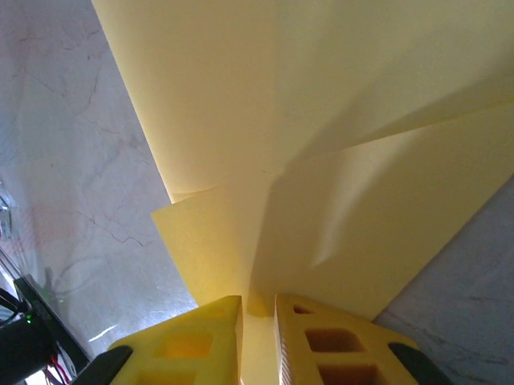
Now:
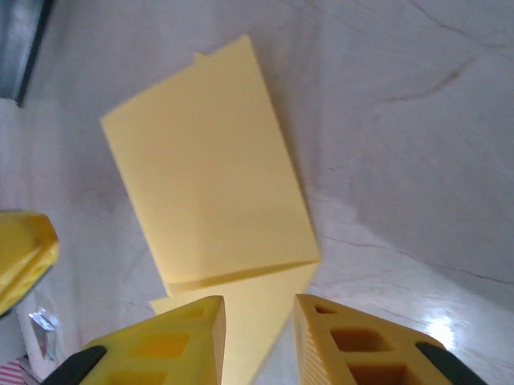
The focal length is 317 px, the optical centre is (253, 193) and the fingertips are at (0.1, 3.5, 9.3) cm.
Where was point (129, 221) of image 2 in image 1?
[91, 106]
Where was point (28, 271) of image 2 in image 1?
out of view
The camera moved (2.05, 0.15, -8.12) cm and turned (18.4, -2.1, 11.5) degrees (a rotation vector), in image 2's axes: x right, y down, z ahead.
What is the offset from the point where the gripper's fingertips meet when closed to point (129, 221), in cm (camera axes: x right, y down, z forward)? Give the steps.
In image 1: (91, 106)
Lens distortion: small
Corrected for the turn = (91, 106) rotated by (-18.4, 2.1, -11.5) degrees = (105, 241)
Disparity in x = 105 - 129 = -24 px
Pixels from centre = 105 - 253 = -148 px
Depth = (focal length × move right - pixels from centre × move ahead) / disparity = (317 × 2.05 - (-148) × (-8.12)) / (-24) = (649.85 - 1201.76) / (-24) = -551.91 / (-24) = 23.0 cm
Right of the camera = (x - centre x) × depth / focal length = (129 - 253) × 23.0 / 317 = -9.0 cm
Down from the camera = (y - centre y) × depth / focal length = (221 - 193) × 23.0 / 317 = 2.0 cm
From the fingertips = (right, down, depth) - fingertips = (-9.0, 2.0, 23.0) - (0.1, 3.5, 9.3) = (-9.1, -1.5, 13.7) cm
Would closing now pinch that exact spot? no
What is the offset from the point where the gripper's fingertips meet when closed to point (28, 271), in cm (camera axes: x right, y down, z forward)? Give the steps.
In image 1: out of view, so can't triangulate
Estimated depth ≈ 14.8 cm
Right of the camera ≈ -10.7 cm
Down from the camera ≈ 3.7 cm
From the fingertips = (right, down, depth) - fingertips = (-10.7, 3.7, 14.8) - (0.1, 3.5, 9.3) = (-10.8, 0.2, 5.5) cm
Would closing now pinch that exact spot? no
